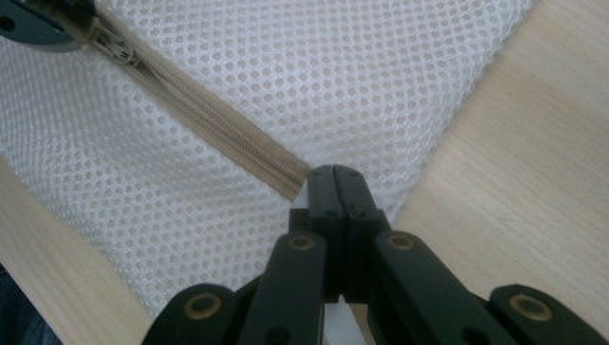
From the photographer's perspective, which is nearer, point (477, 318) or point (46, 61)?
point (477, 318)

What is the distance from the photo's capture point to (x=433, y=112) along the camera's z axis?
106 mm

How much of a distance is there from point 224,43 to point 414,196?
0.09 metres

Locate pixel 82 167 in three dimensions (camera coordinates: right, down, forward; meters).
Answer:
(-0.077, -0.002, 0.108)

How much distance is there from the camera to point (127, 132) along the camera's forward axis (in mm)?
104

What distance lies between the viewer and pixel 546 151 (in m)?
0.11

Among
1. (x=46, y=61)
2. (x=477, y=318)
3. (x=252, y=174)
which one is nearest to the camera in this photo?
(x=477, y=318)

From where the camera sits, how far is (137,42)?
111mm

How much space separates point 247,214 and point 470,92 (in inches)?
3.47

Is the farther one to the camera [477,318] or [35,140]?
[35,140]

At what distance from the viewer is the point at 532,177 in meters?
0.11

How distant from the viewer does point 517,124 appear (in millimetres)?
108

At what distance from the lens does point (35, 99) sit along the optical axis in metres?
0.12

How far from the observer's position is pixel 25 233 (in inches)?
5.15

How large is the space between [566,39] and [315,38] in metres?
0.09

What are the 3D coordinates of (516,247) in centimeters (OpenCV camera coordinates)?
(7.1, 2.5, 10.4)

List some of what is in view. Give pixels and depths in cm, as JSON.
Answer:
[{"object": "zipper tape", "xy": [237, 140], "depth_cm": 10.3}]

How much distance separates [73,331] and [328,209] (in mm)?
120
